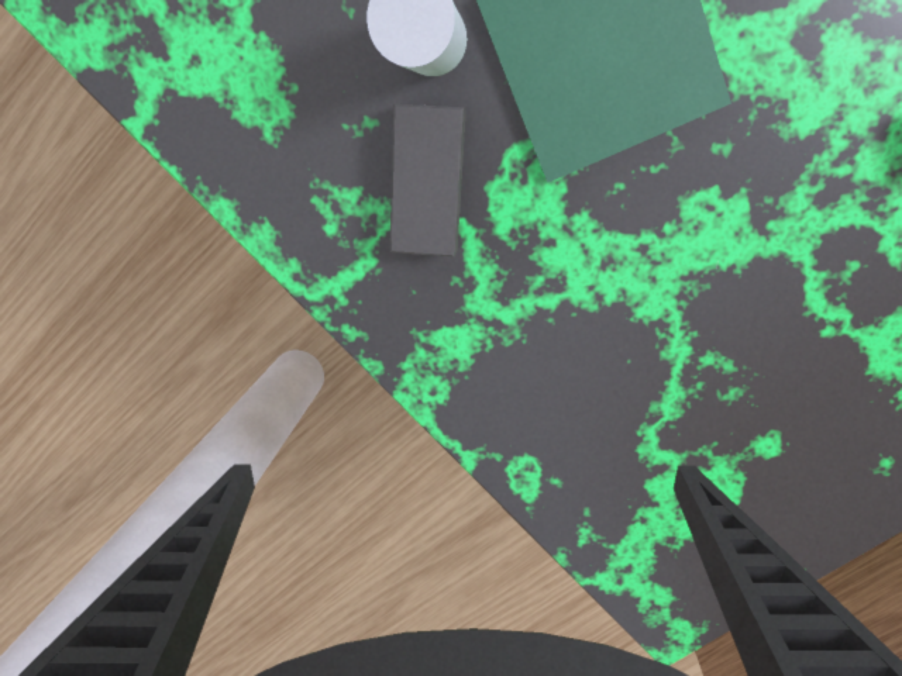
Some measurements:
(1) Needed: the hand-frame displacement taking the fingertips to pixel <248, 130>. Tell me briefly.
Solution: Roughly 4.3 inches left, 1.0 inches up and 9.6 inches forward.
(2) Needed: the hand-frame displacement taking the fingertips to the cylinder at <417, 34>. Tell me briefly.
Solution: Roughly 0.6 inches left, 3.0 inches up and 6.5 inches forward.
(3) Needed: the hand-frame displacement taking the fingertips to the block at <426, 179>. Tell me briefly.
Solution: Roughly 0.6 inches left, 0.4 inches up and 8.2 inches forward.
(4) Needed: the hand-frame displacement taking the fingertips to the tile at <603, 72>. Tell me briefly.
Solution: Roughly 2.7 inches right, 2.2 inches up and 8.9 inches forward.
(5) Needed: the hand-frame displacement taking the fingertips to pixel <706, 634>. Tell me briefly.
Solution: Roughly 6.4 inches right, 10.9 inches down and 6.8 inches forward.
